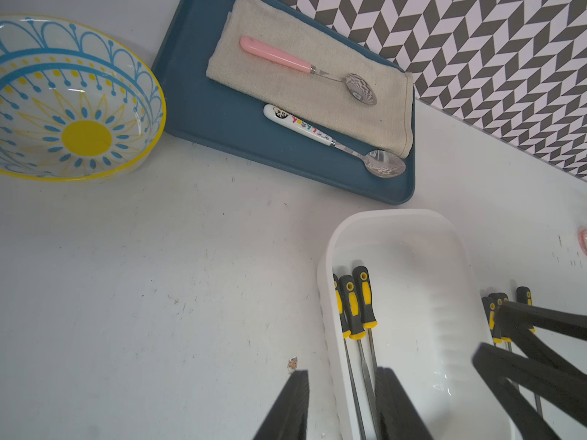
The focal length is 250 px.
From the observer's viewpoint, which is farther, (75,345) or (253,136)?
(253,136)

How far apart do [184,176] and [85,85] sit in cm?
11.1

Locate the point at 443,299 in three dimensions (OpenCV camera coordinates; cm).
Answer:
(18.1, 9.0, 27.4)

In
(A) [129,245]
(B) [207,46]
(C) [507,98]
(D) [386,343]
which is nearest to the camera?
(A) [129,245]

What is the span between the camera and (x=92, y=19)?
302 mm

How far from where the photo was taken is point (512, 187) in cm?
43.3

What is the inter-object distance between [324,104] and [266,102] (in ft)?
0.25

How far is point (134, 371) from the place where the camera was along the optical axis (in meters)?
0.21

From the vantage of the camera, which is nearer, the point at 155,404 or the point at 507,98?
the point at 155,404

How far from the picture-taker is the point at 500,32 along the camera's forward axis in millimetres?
319

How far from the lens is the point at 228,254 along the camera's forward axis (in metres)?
0.26

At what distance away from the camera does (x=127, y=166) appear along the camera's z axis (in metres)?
0.21

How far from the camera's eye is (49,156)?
24.5 centimetres

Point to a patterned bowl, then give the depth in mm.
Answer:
(57, 99), 255 mm

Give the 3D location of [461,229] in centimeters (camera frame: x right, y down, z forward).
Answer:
(26.5, 1.4, 35.8)

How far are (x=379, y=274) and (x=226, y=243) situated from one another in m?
0.18

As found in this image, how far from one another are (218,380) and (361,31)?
442 mm

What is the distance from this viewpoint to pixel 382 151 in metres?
0.34
